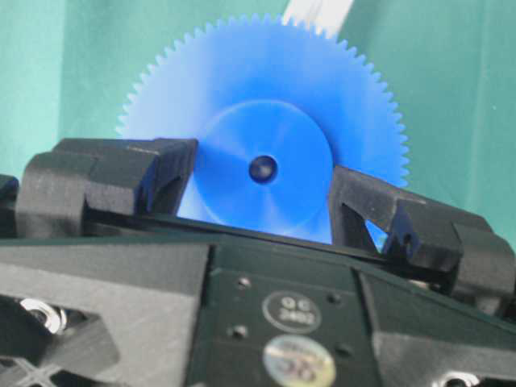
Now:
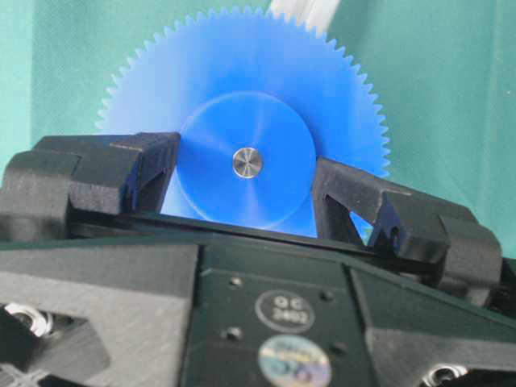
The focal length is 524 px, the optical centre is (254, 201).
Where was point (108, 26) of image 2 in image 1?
[132, 40]
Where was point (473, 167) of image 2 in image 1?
[462, 175]
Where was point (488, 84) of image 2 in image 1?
[475, 99]
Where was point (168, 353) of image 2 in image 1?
moved
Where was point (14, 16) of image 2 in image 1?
[46, 29]
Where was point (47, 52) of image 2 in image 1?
[75, 62]
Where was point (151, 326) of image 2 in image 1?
moved
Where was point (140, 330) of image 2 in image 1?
moved
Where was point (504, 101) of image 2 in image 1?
[490, 115]
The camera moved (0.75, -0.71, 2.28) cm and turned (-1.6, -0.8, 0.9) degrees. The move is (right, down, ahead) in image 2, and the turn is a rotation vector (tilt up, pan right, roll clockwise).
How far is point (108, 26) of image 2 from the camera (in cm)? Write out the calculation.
Same point in image 1: (132, 40)
Lens distortion: small
With the camera's turn undone = (132, 40) rotated by (1.6, 0.8, -0.9) degrees = (136, 26)
Shift in x = 136 - 108 = 28 px
Pixels from centre = 136 - 254 = -118 px
Depth = (focal length * move right - pixels from centre * move ahead) / shift = (524 * 0.75 - (-118) * 2.28) / 28 = (393 - (-269.04)) / 28 = 662.04 / 28 = 23.6 cm
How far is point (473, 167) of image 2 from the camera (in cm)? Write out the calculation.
Same point in image 1: (462, 175)
Lens distortion: small
With the camera's turn undone = (462, 175) rotated by (1.6, 0.8, -0.9) degrees = (470, 157)
Shift in y = 157 - 167 = -10 px
Pixels from centre = 157 - 201 = -44 px
Depth = (focal length * move down - pixels from centre * move ahead) / shift = (524 * (-0.71) - (-44) * 2.28) / (-10) = (-372.04 - (-100.32)) / (-10) = -271.72 / (-10) = 27.2 cm
